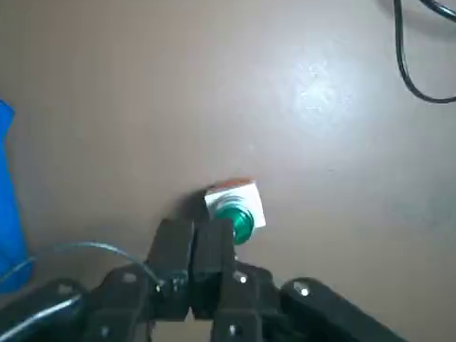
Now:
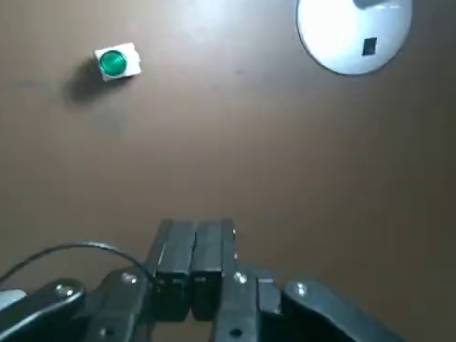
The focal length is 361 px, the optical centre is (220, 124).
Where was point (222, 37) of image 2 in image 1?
[372, 160]
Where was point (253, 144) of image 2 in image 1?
[420, 310]
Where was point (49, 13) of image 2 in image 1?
[145, 138]
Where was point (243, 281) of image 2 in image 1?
on the gripper
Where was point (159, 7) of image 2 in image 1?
[284, 125]
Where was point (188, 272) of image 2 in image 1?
on the gripper
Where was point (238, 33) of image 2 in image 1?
[394, 154]
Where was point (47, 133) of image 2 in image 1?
hidden
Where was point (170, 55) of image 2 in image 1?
[299, 186]
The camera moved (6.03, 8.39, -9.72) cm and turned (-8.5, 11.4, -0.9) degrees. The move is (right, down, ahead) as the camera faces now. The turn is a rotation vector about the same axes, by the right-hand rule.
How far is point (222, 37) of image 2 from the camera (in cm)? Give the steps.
In image 1: (372, 160)
Lens distortion: small
With the camera's turn undone = (372, 160) rotated by (8.5, -11.4, 0.9) degrees = (292, 107)
Parallax in x = 292 - 222 = 70 px
Pixels from centre = 292 - 220 = 72 px
Depth = (focal length * move right - pixels from centre * move ahead) / parallax = (361 * 6.03 - 72 * (-9.72)) / 70 = (2176.83 - (-699.84)) / 70 = 2876.67 / 70 = 41.1 cm
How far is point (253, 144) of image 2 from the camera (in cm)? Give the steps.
In image 1: (420, 310)
Lens distortion: small
With the camera's turn undone = (420, 310) rotated by (8.5, -11.4, 0.9) degrees = (324, 237)
Parallax in y = 237 - 144 = 93 px
Pixels from centre = 237 - 124 = 113 px
Depth = (focal length * move down - pixels from centre * move ahead) / parallax = (361 * 8.39 - 113 * (-9.72)) / 93 = (3028.79 - (-1098.36)) / 93 = 4127.15 / 93 = 44.4 cm
